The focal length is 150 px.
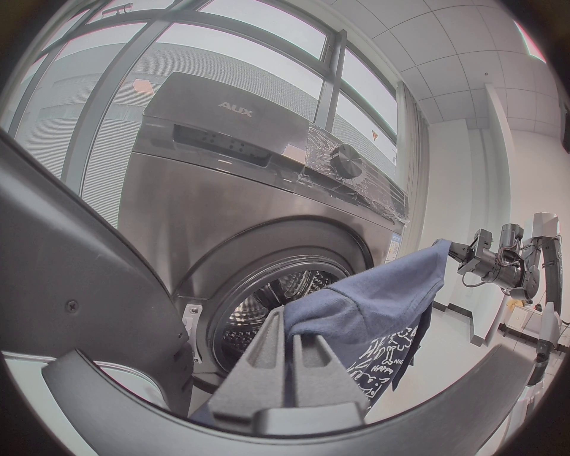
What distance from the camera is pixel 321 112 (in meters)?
1.006

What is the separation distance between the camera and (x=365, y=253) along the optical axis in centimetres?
31.0

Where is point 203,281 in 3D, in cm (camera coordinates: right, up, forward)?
(-10.9, -7.2, 18.5)

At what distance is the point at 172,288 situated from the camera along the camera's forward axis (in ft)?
0.534

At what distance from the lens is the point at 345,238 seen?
27.7 cm

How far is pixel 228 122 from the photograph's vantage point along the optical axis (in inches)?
5.95

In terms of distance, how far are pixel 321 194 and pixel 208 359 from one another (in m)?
0.338

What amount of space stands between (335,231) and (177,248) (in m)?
0.240

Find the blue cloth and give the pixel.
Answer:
(367, 299)

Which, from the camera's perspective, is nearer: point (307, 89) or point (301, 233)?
point (301, 233)

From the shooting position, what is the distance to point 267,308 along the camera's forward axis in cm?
57.3

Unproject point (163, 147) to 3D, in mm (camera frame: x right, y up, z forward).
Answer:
(-136, 90, 132)

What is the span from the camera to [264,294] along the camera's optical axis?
1.787ft

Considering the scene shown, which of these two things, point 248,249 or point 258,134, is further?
point 248,249

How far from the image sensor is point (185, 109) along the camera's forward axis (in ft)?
0.420

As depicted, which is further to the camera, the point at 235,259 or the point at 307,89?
the point at 307,89

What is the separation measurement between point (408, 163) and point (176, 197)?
79.04 inches

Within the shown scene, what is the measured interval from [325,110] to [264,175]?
119.3 centimetres
